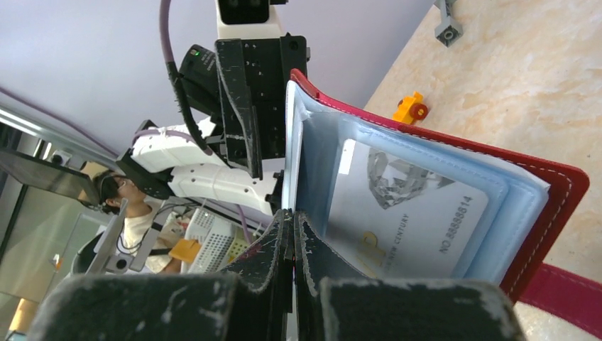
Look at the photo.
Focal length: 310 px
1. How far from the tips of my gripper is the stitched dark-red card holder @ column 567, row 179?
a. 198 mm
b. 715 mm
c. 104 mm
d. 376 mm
c
